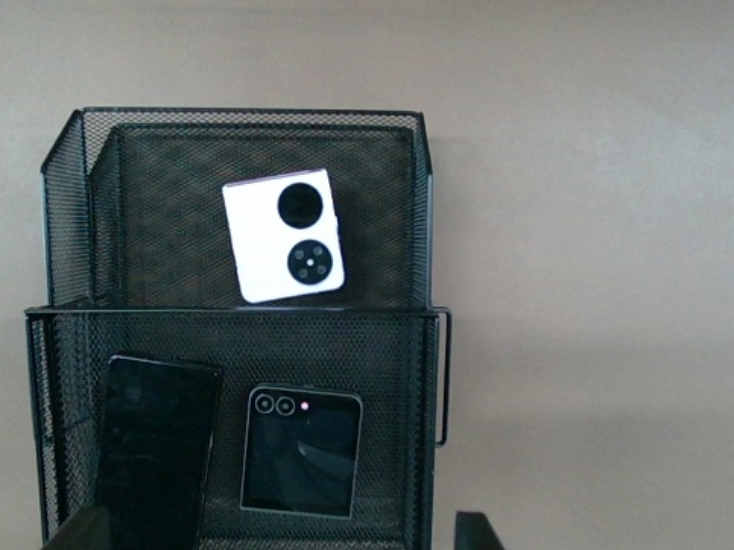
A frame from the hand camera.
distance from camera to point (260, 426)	36.2 cm.
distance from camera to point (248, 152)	48.5 cm.
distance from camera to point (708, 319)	52.7 cm.
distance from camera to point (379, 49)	49.1 cm.
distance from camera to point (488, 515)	52.5 cm.
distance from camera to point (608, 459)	53.0 cm.
